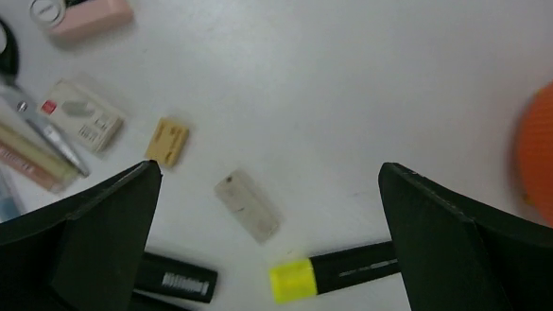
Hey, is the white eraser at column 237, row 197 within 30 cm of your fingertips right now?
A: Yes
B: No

A

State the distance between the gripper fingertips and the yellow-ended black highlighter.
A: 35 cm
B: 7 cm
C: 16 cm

C

